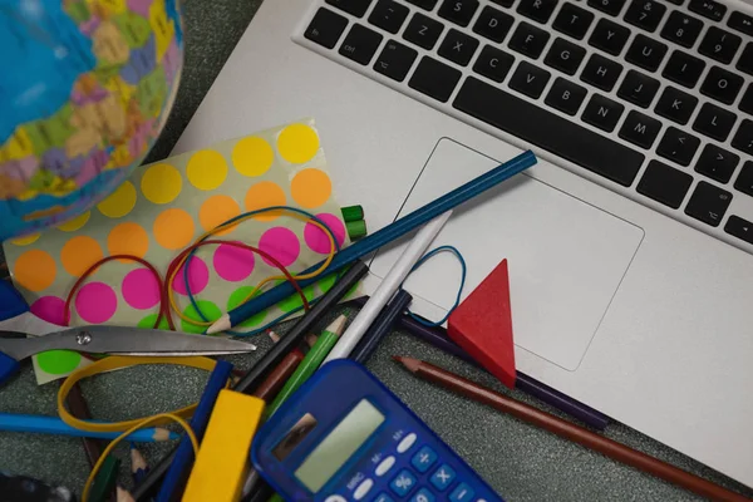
Q: i need the depth for the black keyboard key near x=549, y=132
A: 0.995 m
B: 0.567 m
A: B: 0.567 m
Q: i need the depth for the calculator display screen
A: 0.516 m
B: 0.808 m
C: 1.266 m
A: A: 0.516 m
Q: i need the depth for the laptop trackpad
A: 1.026 m
B: 0.167 m
C: 0.306 m
D: 0.560 m
A: D: 0.560 m
Q: i need the depth for the colored pencil near x=383, y=236
A: 0.555 m
B: 0.265 m
A: A: 0.555 m
Q: In three-dimensional space, how far apart are the colored pencil near x=383, y=236 and the calculator display screen near x=339, y=446?
A: 0.190 m
B: 0.101 m
C: 0.053 m
A: B: 0.101 m
Q: ok so the colored pencil near x=383, y=236 or the calculator display screen, which is the big one
A: the calculator display screen
B: the colored pencil
A: B: the colored pencil
Q: Along whichever side is longest, how long is the black keyboard key near x=549, y=132?
A: 0.093 m
B: 0.137 m
A: A: 0.093 m
